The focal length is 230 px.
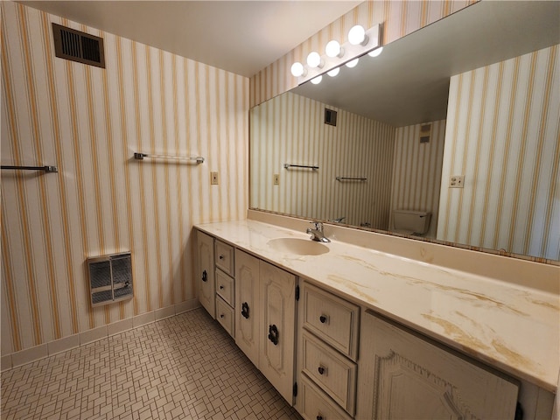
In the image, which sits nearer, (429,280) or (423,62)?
(429,280)

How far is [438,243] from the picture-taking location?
0.95m

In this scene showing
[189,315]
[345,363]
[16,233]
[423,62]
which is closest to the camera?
[345,363]

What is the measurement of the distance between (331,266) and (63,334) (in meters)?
1.74

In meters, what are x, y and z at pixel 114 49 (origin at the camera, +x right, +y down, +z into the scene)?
(-1.05, -1.02, 1.43)

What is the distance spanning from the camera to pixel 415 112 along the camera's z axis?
40.1 inches

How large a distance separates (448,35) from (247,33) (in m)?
1.07

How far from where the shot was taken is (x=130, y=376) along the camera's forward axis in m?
1.25

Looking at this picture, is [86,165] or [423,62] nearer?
[423,62]

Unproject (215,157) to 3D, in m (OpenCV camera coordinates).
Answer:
(-0.54, -0.44, 1.89)

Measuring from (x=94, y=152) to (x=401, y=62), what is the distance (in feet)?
6.00

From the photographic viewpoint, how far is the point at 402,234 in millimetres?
1070

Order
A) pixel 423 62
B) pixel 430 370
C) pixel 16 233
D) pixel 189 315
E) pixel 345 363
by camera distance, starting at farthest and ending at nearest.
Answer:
pixel 189 315
pixel 16 233
pixel 423 62
pixel 345 363
pixel 430 370

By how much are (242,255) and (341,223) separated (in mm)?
613

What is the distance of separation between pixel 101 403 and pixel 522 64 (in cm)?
222

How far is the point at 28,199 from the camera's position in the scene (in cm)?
127

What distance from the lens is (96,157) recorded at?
4.72 feet

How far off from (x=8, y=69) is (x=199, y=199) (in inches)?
47.5

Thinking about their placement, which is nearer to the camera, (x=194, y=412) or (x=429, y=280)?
(x=429, y=280)

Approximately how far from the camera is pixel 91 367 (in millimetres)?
1315

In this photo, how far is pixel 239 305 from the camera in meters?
1.32

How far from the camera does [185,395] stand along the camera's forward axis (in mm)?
1142

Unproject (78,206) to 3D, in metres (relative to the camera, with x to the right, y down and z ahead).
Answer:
(-1.26, -0.02, 1.41)
